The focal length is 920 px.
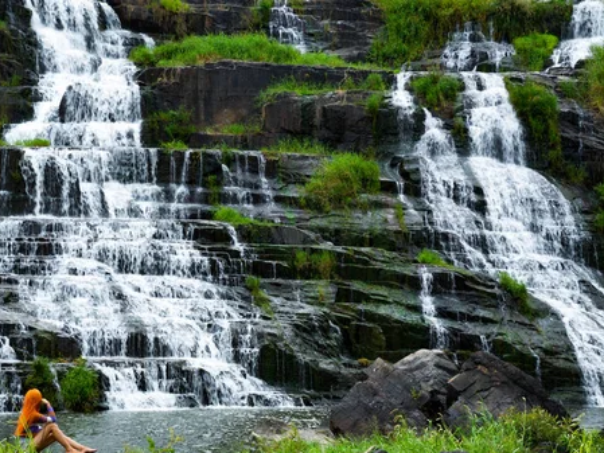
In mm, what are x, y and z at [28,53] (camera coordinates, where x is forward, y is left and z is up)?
(33186, 9987, 6350)

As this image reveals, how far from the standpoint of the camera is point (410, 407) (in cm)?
1383

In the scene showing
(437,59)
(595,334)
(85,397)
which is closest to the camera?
(85,397)

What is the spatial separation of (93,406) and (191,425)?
105 inches

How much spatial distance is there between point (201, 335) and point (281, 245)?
4376 millimetres

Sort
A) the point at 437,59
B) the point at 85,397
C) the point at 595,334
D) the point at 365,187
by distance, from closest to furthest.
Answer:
the point at 85,397 < the point at 595,334 < the point at 365,187 < the point at 437,59

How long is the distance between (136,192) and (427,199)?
8.42 m

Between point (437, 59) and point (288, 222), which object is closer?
point (288, 222)

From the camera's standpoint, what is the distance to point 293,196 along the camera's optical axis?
84.8 feet

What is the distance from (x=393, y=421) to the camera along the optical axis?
13455 millimetres

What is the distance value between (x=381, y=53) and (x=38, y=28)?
44.7 feet

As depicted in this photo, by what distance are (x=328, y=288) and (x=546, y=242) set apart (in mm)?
7985

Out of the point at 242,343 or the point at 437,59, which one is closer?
the point at 242,343

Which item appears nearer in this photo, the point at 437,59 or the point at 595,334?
the point at 595,334

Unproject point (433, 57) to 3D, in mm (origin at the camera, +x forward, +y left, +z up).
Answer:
(36364, -5186, 6676)

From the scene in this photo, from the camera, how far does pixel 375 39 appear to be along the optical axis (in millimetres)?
38437

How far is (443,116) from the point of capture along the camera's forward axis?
30.5 meters

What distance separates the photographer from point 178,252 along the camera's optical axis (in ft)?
72.0

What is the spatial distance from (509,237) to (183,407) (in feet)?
40.6

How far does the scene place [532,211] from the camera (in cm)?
2744

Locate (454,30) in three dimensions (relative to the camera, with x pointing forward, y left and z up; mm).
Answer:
(37592, -6177, 7990)

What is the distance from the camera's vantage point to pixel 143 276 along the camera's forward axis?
844 inches

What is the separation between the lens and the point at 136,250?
2189 cm
